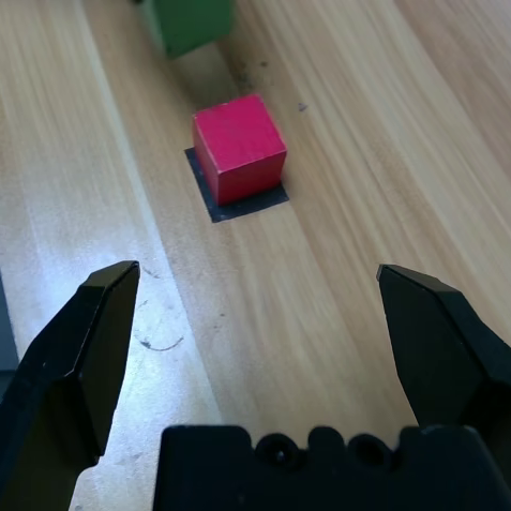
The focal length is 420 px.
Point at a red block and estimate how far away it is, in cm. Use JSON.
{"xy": [240, 147], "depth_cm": 22.5}
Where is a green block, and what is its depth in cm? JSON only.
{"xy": [182, 26], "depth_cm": 20.1}
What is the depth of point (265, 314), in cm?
23.4
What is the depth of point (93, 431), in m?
0.087
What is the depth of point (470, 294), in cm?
24.0
